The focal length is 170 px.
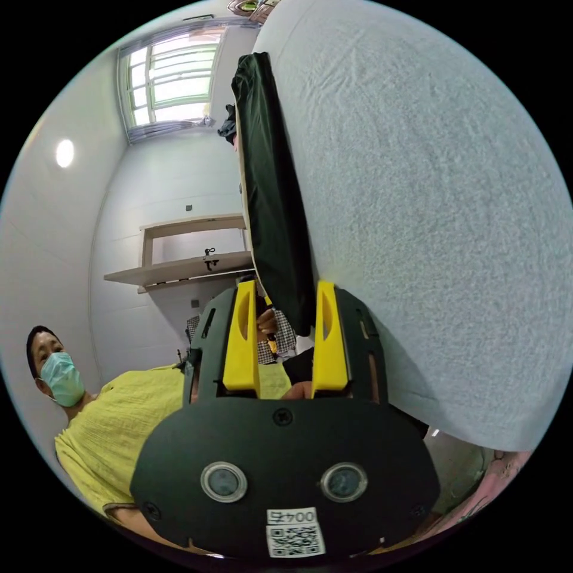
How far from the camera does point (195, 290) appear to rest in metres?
2.960

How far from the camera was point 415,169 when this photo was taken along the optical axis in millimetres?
107

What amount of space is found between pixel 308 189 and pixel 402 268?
0.237 m

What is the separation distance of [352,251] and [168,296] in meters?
3.471

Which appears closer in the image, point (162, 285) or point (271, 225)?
point (271, 225)

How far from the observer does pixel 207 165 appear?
3.149m

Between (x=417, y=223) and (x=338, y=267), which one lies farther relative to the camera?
(x=338, y=267)

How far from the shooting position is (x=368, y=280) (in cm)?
20.2

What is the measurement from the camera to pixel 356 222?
0.664ft

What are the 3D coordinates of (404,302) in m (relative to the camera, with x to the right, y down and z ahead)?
(0.125, 0.010, 0.156)

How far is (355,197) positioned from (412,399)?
10.45 inches

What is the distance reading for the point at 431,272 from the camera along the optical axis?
0.399ft

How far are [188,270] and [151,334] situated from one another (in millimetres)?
1556

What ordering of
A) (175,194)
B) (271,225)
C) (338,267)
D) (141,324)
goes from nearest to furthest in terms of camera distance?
(338,267) → (271,225) → (141,324) → (175,194)

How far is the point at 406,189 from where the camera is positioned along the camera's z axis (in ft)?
0.410

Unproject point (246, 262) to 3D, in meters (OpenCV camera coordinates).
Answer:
(-0.664, -0.490, 2.658)

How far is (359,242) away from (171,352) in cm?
351.0

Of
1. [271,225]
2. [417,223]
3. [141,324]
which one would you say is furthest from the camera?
[141,324]

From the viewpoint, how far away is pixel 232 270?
2886 millimetres

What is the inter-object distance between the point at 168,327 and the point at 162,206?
8.526ft

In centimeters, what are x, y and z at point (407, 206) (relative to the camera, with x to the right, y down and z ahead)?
(11.9, -8.6, 12.9)

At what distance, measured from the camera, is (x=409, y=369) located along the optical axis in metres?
0.152

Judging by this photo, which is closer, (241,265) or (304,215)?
(304,215)
